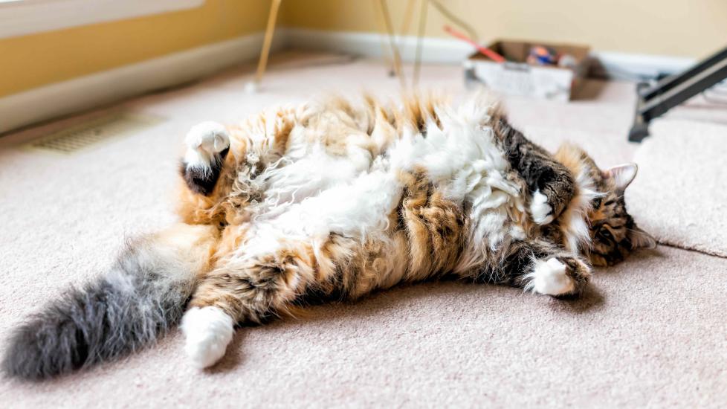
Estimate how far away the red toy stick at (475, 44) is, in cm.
297.3
